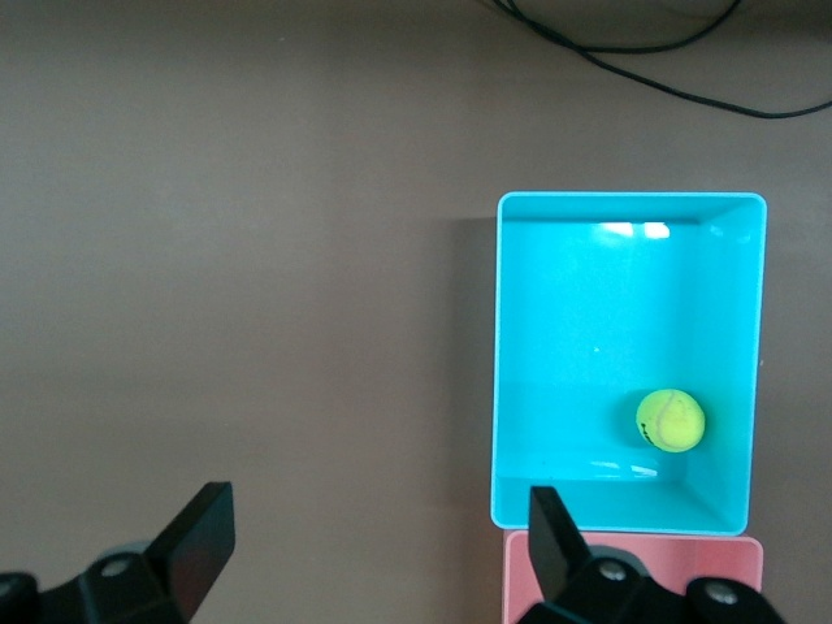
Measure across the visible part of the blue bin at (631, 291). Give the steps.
Actual span ≈ 25.2 cm
Edge pixels: (496, 357), (757, 365)
Apparent span = √((757 - 496)² + (365 - 357)²) = 261 px
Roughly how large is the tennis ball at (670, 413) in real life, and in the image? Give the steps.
Actual span ≈ 6.4 cm
Edge pixels: (670, 389), (670, 451)
Apparent span = 451 - 389 = 62 px
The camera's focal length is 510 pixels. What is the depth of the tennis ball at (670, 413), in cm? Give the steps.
Distance = focal length × actual span / apparent span = 510 × 6.4 / 62 = 52.6 cm
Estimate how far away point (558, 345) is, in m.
0.570
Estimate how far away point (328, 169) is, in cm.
57.2
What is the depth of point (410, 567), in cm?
59.5
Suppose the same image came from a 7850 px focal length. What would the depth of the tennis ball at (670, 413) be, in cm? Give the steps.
Distance = focal length × actual span / apparent span = 7850 × 6.4 / 62 = 810.3 cm
